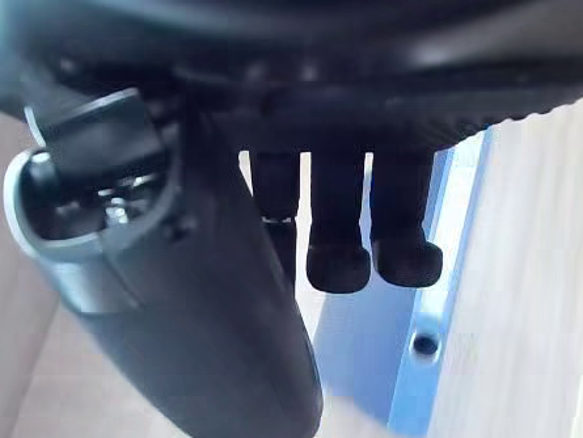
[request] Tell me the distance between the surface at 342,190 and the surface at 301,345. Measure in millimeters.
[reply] 61 mm.
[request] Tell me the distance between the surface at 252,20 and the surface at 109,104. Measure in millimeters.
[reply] 21 mm.
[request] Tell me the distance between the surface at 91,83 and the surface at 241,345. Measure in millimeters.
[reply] 45 mm.
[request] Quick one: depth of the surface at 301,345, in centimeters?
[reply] 7.8 cm.
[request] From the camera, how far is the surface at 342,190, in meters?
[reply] 0.126 m.
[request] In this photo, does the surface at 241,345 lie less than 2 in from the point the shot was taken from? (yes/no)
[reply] No.
